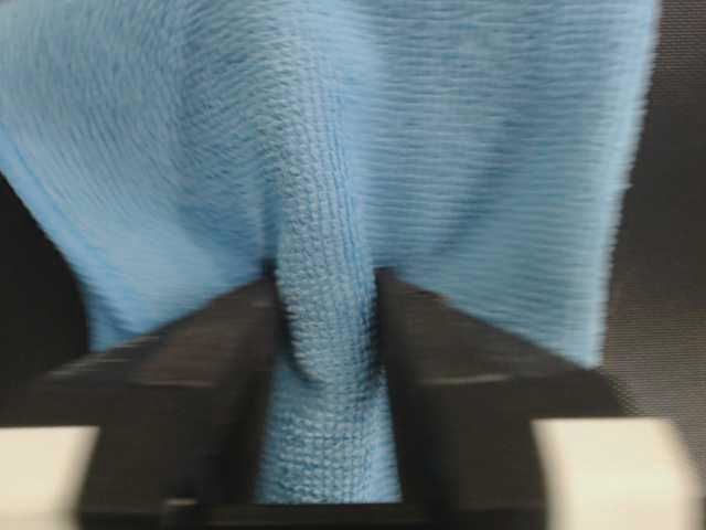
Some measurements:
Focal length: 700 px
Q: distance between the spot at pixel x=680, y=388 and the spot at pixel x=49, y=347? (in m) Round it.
about 0.15 m

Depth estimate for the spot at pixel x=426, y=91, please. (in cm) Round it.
about 16 cm

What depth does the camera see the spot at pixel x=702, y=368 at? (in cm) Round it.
about 16 cm

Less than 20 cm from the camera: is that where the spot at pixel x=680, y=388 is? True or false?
true

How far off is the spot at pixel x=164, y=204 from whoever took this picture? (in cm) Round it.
about 16 cm

